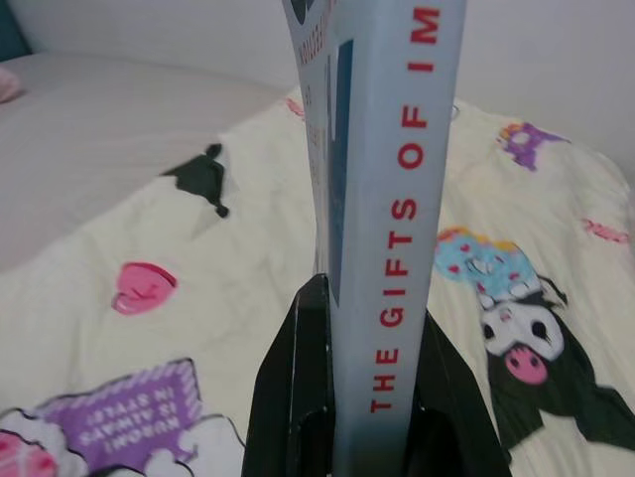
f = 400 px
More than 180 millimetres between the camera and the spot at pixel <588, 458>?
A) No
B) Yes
B) Yes

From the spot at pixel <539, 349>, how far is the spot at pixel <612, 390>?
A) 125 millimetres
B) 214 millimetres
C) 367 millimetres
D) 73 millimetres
D) 73 millimetres

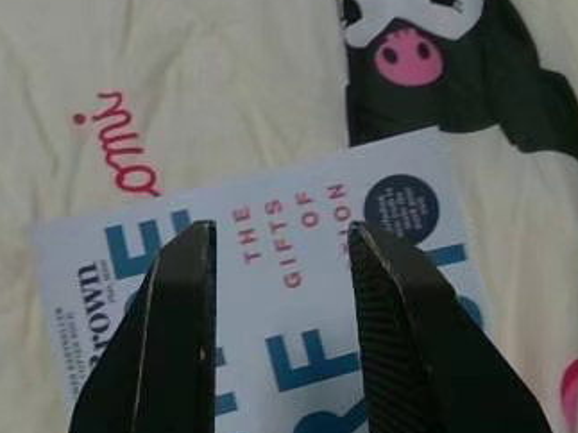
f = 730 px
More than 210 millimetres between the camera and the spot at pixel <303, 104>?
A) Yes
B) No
A) Yes

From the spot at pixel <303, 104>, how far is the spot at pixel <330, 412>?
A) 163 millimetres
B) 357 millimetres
A) 163 millimetres

